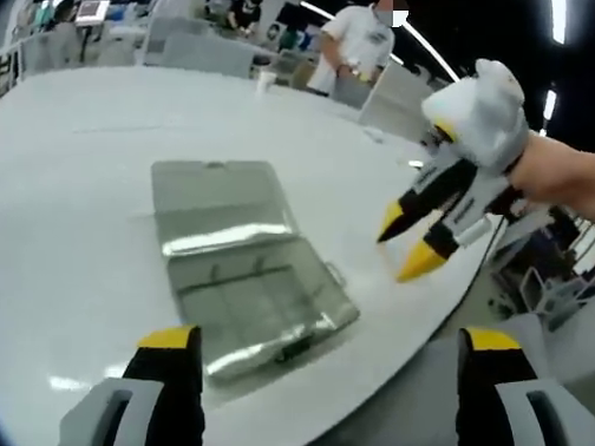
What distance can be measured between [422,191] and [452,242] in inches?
2.55

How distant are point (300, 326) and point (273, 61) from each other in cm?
288.3

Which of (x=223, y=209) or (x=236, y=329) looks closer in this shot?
(x=236, y=329)

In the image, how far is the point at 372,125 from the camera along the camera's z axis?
1209mm

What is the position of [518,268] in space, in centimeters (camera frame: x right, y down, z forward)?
(256.8, 54.0, 205.0)

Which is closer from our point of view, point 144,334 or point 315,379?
point 144,334

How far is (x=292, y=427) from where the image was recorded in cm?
17.1

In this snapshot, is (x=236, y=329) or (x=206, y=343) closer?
(x=206, y=343)

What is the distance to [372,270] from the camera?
1.234 feet

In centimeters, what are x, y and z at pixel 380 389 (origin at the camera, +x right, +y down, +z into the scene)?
(9.3, 20.1, 23.9)

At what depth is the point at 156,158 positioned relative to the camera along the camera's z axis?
0.374m

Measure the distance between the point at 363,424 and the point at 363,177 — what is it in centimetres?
57.0

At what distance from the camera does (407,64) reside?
3800 millimetres

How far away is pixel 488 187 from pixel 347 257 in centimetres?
24.8

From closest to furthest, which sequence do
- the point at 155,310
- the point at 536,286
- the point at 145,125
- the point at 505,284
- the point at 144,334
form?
the point at 144,334 → the point at 155,310 → the point at 145,125 → the point at 536,286 → the point at 505,284

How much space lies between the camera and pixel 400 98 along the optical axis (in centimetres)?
116.0

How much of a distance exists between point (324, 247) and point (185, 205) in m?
0.209

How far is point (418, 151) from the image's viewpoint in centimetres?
134.9

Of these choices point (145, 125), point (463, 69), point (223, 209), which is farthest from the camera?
point (463, 69)

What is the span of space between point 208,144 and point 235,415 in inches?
18.10

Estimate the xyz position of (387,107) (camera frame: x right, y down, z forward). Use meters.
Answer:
(0.461, -0.612, 1.163)

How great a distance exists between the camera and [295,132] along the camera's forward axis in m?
0.703

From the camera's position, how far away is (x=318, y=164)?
58.8cm
